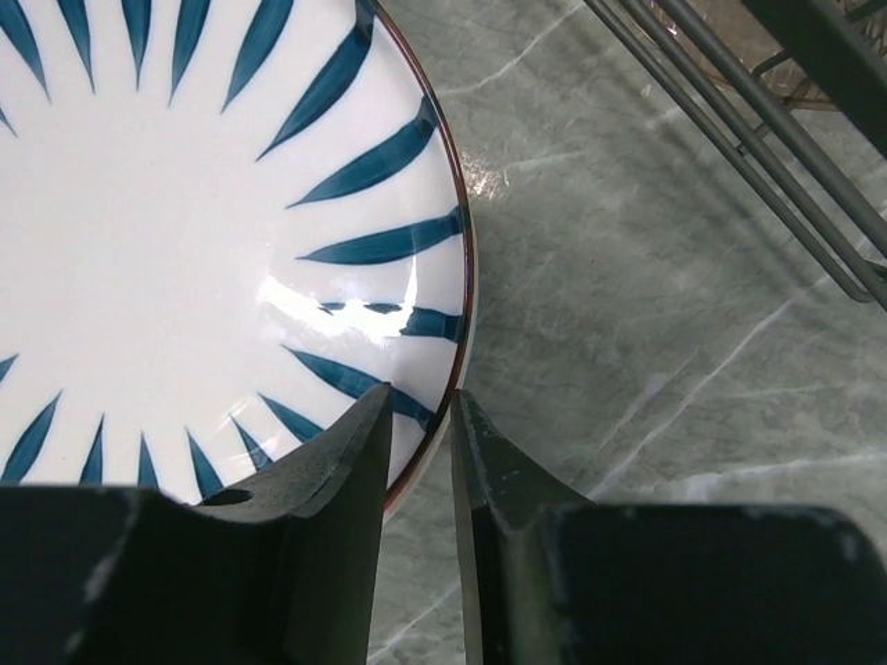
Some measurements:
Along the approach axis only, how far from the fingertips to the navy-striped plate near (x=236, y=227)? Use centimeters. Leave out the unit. 4.5
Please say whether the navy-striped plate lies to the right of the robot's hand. no
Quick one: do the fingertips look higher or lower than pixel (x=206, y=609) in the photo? higher
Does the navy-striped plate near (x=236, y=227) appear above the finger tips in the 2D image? yes
